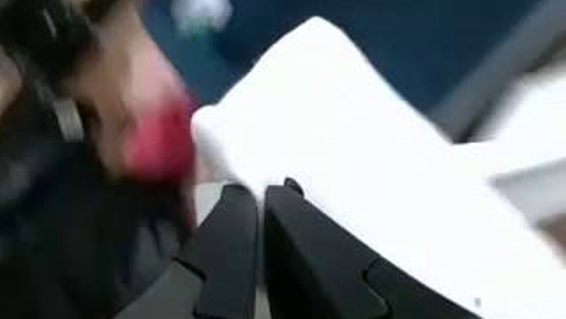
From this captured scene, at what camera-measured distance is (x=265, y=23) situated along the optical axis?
0.532 m

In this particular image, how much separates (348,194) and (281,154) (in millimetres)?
17

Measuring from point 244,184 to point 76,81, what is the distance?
0.679 meters

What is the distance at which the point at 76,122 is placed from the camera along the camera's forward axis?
64.1cm

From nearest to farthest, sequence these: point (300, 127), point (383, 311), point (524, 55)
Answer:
point (383, 311), point (300, 127), point (524, 55)

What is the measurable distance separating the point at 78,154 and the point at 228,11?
216mm

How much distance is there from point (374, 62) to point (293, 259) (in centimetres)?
41.6

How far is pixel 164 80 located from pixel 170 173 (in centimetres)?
11.2

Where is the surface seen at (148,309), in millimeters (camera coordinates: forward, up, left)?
(62, -16, 15)

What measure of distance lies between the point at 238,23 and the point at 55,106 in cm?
27.5

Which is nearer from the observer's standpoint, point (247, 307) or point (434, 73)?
point (247, 307)

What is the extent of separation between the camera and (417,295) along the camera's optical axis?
0.223 ft

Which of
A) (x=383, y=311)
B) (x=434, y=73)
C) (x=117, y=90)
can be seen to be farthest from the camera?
(x=117, y=90)

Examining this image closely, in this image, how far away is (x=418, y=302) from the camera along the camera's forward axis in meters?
0.067

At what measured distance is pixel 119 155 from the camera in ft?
2.002

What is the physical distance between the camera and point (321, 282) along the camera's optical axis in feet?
0.232

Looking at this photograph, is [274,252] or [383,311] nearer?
[383,311]

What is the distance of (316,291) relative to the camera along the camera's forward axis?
7.1 centimetres

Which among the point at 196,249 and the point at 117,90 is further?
the point at 117,90

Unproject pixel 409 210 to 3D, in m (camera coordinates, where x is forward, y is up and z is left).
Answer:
(0.136, -0.011, -0.028)

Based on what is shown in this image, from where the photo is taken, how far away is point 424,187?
140 millimetres

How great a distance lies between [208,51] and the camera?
481 mm

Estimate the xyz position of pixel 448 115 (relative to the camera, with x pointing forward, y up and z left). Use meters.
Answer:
(0.282, 0.022, -0.077)
